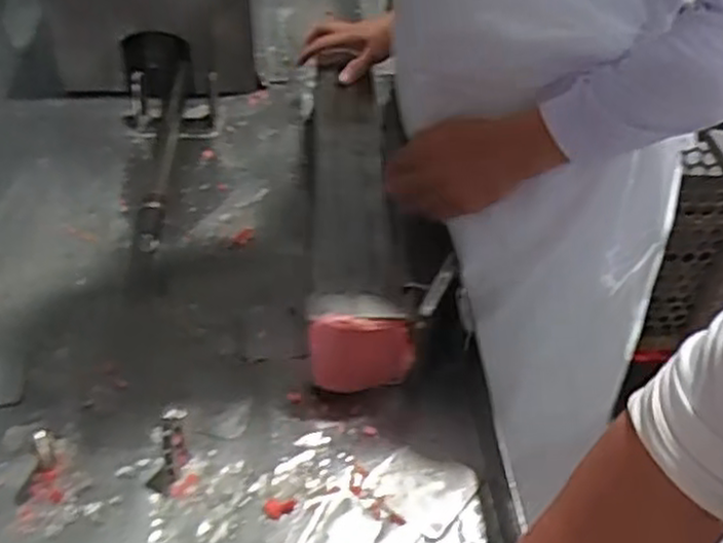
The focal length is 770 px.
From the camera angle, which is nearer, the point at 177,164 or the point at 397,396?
the point at 397,396

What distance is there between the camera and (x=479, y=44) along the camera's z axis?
2.369ft

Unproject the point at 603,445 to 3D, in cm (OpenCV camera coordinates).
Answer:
(13.8, 10.0, 44.0)

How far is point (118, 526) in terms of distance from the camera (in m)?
0.677

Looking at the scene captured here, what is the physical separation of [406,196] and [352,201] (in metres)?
0.155

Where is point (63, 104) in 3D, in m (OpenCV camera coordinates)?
(-0.445, -0.249, 1.166)

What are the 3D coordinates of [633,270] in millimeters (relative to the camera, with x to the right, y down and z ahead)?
(302, -1, 854)

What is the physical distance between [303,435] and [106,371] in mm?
218

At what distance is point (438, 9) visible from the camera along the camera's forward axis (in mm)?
756

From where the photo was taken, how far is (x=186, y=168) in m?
1.055

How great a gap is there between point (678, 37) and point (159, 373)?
1.936 feet

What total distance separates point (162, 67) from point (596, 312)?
76.1 cm

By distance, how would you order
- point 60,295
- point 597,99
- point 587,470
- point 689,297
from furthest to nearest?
point 689,297 → point 60,295 → point 597,99 → point 587,470

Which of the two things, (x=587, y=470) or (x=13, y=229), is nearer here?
(x=587, y=470)

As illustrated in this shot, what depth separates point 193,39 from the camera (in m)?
1.123

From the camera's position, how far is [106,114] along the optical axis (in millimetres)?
1149

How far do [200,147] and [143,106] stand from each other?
105mm

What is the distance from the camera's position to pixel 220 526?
26.71 inches

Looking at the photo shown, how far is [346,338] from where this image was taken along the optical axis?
0.738 meters

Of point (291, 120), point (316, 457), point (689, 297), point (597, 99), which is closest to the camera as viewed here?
point (597, 99)

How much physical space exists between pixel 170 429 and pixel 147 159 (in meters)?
0.513

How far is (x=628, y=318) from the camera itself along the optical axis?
886 mm

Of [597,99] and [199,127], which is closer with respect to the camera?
[597,99]
